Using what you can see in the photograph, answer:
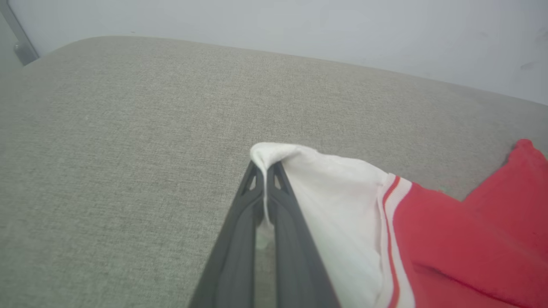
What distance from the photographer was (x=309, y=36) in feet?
1.81

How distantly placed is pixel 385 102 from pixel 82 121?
0.36 metres

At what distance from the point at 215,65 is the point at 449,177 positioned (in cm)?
33.0

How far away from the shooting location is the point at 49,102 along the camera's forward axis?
8.82 inches

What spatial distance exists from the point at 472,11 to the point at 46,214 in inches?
32.69

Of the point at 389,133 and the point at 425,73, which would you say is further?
the point at 425,73

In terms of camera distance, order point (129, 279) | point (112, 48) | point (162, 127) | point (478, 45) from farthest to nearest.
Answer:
point (478, 45) → point (112, 48) → point (162, 127) → point (129, 279)

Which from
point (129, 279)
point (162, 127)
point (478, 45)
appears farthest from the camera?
point (478, 45)

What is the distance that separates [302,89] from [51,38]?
81.6 centimetres

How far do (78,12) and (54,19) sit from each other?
3.76 inches

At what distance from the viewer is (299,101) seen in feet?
0.88

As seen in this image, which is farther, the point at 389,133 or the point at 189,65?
the point at 189,65

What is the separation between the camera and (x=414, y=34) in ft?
1.75

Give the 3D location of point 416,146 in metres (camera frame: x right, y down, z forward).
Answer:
(0.162, 0.001, 0.233)

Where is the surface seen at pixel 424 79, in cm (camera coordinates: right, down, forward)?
(28.3, -12.3, 38.3)

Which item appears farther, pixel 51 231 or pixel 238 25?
pixel 238 25

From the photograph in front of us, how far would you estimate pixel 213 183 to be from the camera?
0.573 feet

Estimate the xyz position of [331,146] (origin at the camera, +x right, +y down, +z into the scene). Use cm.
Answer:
(6.1, 0.0, 22.0)

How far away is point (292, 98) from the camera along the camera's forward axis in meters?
0.27

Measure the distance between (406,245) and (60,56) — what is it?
500mm

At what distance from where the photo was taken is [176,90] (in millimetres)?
257

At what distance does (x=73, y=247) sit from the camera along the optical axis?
0.13m

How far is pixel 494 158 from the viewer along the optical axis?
23.8cm
